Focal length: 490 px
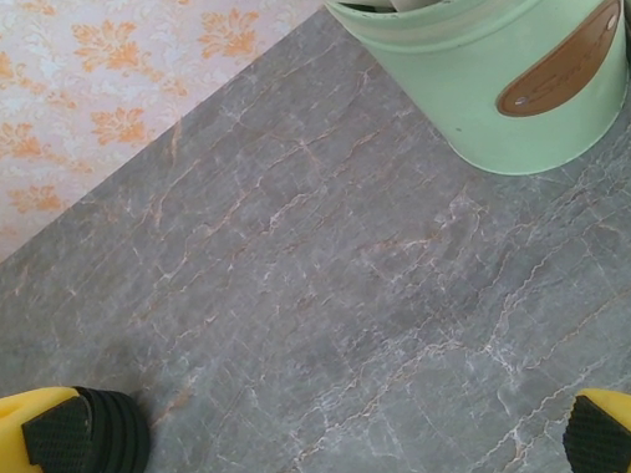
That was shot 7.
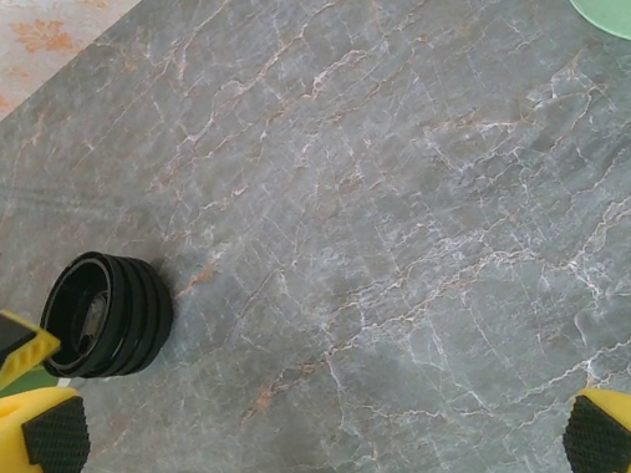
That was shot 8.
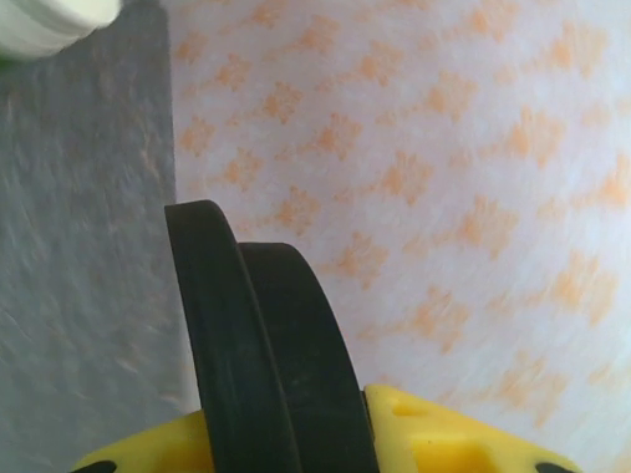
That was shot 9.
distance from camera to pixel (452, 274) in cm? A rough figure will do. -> 45
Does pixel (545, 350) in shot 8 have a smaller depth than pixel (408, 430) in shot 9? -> nope
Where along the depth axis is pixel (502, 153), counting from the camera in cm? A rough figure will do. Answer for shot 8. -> 24
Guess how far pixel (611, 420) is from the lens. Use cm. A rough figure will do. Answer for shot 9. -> 37
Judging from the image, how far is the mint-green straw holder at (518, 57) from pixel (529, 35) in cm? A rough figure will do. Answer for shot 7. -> 1
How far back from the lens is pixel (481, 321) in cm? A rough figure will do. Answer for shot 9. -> 43
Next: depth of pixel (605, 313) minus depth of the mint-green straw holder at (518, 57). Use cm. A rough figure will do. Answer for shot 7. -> 6
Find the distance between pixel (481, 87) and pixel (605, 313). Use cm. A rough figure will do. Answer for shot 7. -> 13
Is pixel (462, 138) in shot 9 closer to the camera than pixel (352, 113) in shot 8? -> nope
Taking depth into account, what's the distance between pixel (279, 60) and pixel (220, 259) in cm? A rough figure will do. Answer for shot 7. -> 17
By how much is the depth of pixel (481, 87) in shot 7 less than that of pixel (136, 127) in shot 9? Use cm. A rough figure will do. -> 38
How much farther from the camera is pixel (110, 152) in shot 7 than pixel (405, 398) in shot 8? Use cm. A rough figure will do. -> 22
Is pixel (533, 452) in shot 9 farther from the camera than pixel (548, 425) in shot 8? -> nope
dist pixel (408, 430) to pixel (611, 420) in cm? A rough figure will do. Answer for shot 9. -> 38
